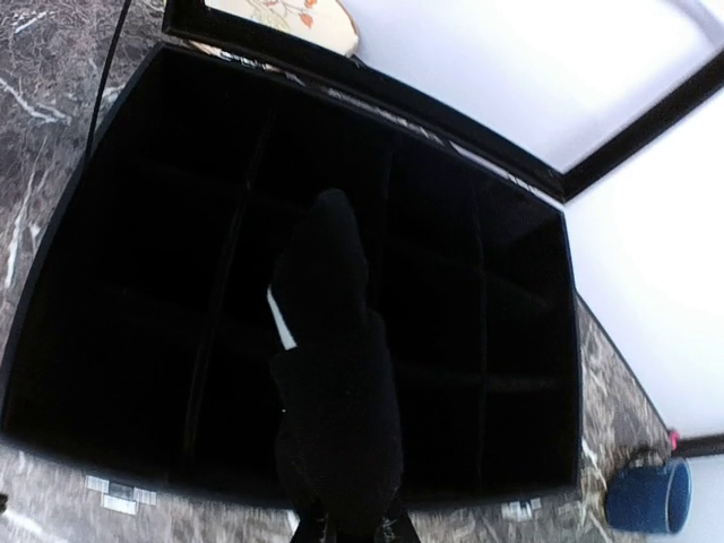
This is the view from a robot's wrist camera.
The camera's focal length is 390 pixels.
Query: depth of the spot at pixel column 326, row 480
I need it in centimetres. Return JSON.
Result: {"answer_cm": 6.4}
Query: What's the spatial distance between the spot at pixel column 595, row 301 and the spot at pixel column 622, row 171 (centimetres)? Return JSON.
Result: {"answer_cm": 15.1}
Query: I want to know how far the spot at pixel column 673, row 381 is from the camera. I need it in centimetres. Return JSON.
Result: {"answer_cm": 47.2}
Query: Work out how far the spot at pixel column 589, row 261 is from the spot at pixel column 602, row 207. I need it in centimetres. Return JSON.
Result: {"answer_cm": 6.7}
Query: Where along the depth axis is the spot at pixel column 602, row 207, counting from the camera (centimetres)? Return JSON.
Result: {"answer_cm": 38.9}
Query: If you measured from the camera, would the spot at pixel column 589, row 261 or the spot at pixel column 622, row 171 be closer? Return JSON.
Result: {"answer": "spot at pixel column 622, row 171"}
